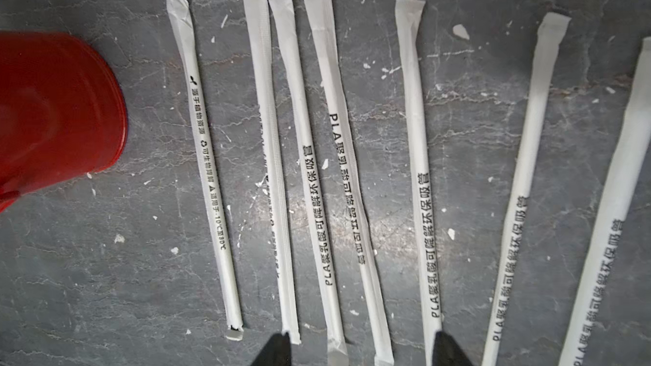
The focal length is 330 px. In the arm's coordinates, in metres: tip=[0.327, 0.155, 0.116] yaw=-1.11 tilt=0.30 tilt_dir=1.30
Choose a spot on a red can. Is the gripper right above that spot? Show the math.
Red can: pixel (22, 114)
Spot straight below the gripper: (407, 204)
Gap right in the image ~ -0.197 m
Gap up in the image ~ 0.050 m
Image right, in the arm's axes = (cos(yaw), sin(yaw)) = (cos(-1.11), sin(-1.11)) = (0.445, -0.896)
Image up, in the arm's axes = (-sin(yaw), cos(yaw)) = (0.896, 0.445)
Move = gap right * image right + gap up * image up = -0.197 * (0.445, -0.896) + 0.050 * (0.896, 0.445) = (-0.043, 0.199) m
New position = tip + move = (0.327, 0.155) + (-0.043, 0.199) = (0.284, 0.354) m
Distance to move = sqrt((-0.043)**2 + 0.199**2) = 0.204 m
Lined up (within 0.02 m)? 0.204 >= 0.02, so no
